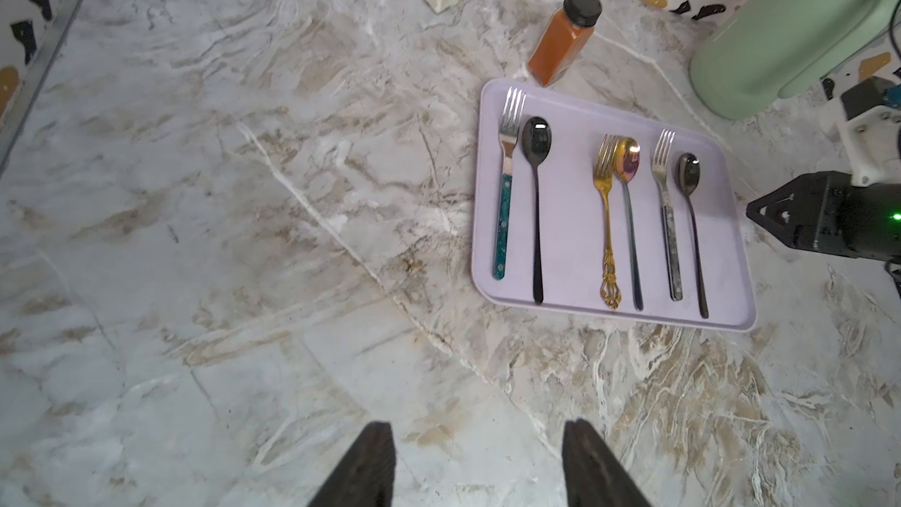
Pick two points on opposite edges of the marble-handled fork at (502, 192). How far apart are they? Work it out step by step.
Actual size ≈ 22.4 cm
Edge pixels: (493, 274), (515, 89)
Size in the image = √((515 - 493)² + (274 - 89)²) = 186 px
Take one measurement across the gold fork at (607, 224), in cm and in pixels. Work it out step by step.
Actual size ≈ 20.2 cm
Edge pixels: (606, 135), (608, 306)
Size in the image = √((608 - 606)² + (306 - 135)²) = 171 px
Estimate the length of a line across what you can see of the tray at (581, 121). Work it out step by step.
Actual size ≈ 27.0 cm
Edge pixels: (605, 315), (628, 112)
Size in the image = √((628 - 605)² + (315 - 112)²) = 204 px
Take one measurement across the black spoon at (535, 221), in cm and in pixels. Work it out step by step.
Actual size ≈ 20.2 cm
Edge pixels: (535, 116), (535, 302)
Size in the image = 302 - 116 = 186 px
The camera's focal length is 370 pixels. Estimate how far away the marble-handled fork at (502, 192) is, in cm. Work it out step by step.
Depth = focal length · actual size / size in the image = 370 · 22.4 / 186 = 44.6 cm
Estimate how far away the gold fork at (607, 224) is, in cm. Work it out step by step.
Depth = focal length · actual size / size in the image = 370 · 20.2 / 171 = 43.7 cm
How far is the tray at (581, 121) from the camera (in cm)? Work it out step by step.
Depth = focal length · actual size / size in the image = 370 · 27.0 / 204 = 49.0 cm
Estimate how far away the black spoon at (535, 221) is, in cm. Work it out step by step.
Depth = focal length · actual size / size in the image = 370 · 20.2 / 186 = 40.2 cm
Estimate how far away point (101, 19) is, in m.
0.348
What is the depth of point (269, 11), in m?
0.403
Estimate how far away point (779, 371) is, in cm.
46.2
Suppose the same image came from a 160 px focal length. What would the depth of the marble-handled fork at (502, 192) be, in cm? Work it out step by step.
Depth = focal length · actual size / size in the image = 160 · 22.4 / 186 = 19.3 cm
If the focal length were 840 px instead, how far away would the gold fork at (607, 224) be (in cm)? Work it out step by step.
Depth = focal length · actual size / size in the image = 840 · 20.2 / 171 = 99.2 cm
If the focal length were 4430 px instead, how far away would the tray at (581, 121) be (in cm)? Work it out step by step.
Depth = focal length · actual size / size in the image = 4430 · 27.0 / 204 = 586.3 cm
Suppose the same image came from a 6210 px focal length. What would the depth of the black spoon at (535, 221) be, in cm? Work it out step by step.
Depth = focal length · actual size / size in the image = 6210 · 20.2 / 186 = 674.4 cm
